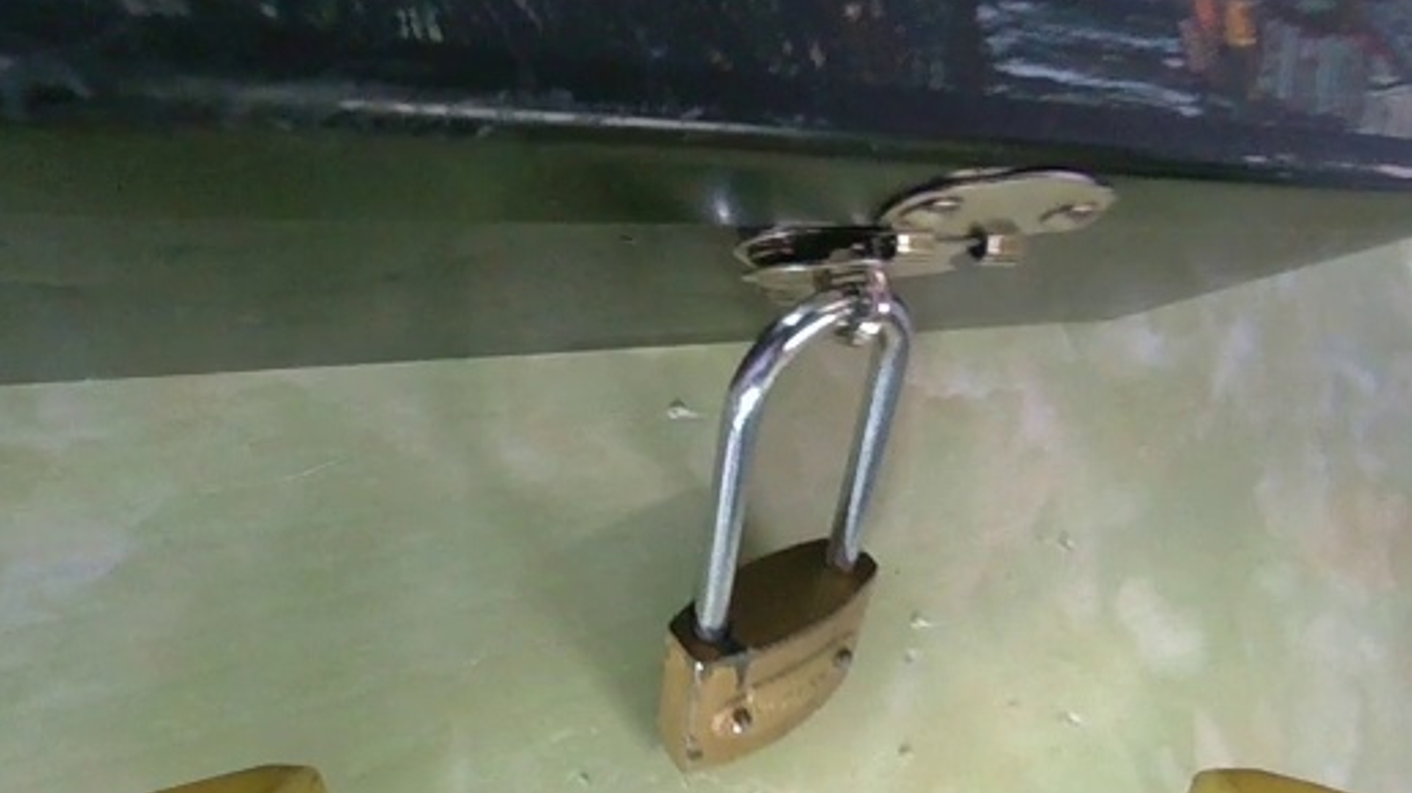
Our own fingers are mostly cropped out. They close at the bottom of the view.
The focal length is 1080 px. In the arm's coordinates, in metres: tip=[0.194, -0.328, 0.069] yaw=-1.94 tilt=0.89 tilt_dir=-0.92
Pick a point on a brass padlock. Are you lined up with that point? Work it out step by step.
Brass padlock: pixel (762, 646)
Spot straight below the gripper: (525, 719)
Error right in the picture ≈ 0.020 m
Error up in the picture ≈ 0.010 m
Picture right, in the arm's axes = (cos(yaw), sin(yaw)) = (cos(-1.94), sin(-1.94)) = (-0.361, -0.933)
Picture up, in the arm's axes = (-sin(yaw), cos(yaw)) = (0.933, -0.361)
Move = error right × picture right + error up × picture up = 0.020 × (-0.361, -0.933) + 0.010 × (0.933, -0.361) = (0.002, -0.022) m
Goal = tip + move = (0.194, -0.328) + (0.002, -0.022) = (0.196, -0.350) m
Length of the move = √(0.002² + (-0.022)²) = 0.022 m
Lined up (within 0.02 m)? 0.022 ≥ 0.02, so no
